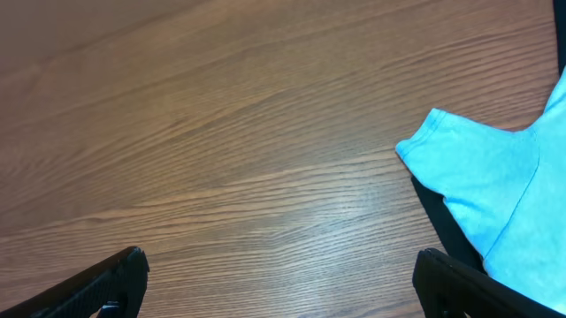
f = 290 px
(1) How far does the hand have to reach forward to get level with the light blue garment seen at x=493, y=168 in centimetres? Answer in a sentence.
Solution: To be level with the light blue garment, the gripper must still advance 19 centimeters.
(2) How much left-right adjustment before the fingers are lined up with the black fabric seen at x=458, y=247 in centimetres? Answer in a sentence.
Solution: The side-to-side move that centers the gripper on the black fabric seen at x=458, y=247 is 18 centimeters right.
(3) Looking down from my wrist, is the sleeve seen at x=472, y=160 off to my left?
Solution: Nope
(4) State whether the light blue garment appears left or right of the gripper. Answer in a sentence.
Solution: The side of the gripper that the light blue garment is on is the right.
(5) In this picture, how far from the camera is the sleeve seen at x=472, y=160 in centimetres? Answer in a sentence.
Solution: The depth of the sleeve seen at x=472, y=160 is 30 centimeters.
